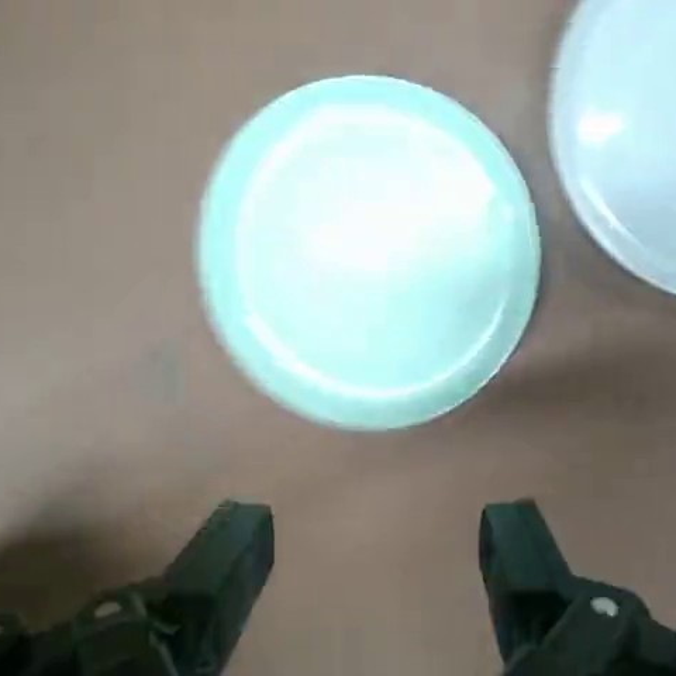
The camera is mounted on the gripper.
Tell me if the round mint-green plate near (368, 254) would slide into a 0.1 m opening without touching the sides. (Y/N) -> N
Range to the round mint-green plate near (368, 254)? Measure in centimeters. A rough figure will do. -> 30 cm
